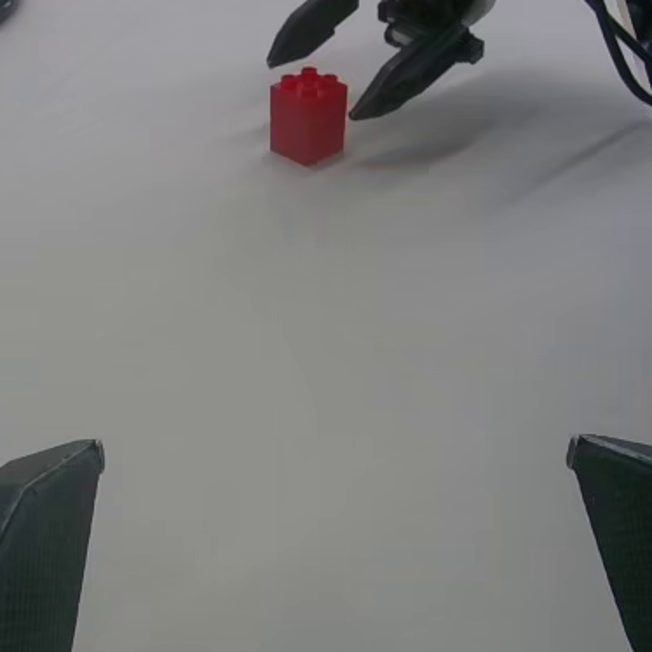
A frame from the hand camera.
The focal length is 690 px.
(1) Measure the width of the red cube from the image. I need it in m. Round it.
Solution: approximately 0.04 m
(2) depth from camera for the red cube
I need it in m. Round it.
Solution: approximately 0.34 m
